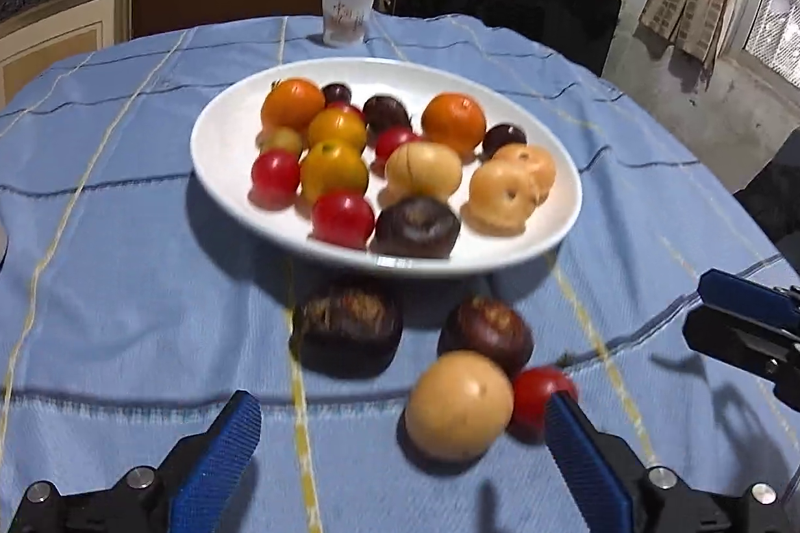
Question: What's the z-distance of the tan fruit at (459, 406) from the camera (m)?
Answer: 0.133

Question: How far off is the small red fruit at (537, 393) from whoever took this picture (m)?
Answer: 0.150

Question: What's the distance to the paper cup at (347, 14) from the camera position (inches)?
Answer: 16.0

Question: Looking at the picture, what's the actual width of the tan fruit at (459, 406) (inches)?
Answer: 1.7

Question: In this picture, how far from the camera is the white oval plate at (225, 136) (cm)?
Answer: 22.7

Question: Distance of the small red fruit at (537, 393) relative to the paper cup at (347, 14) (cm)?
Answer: 47.6

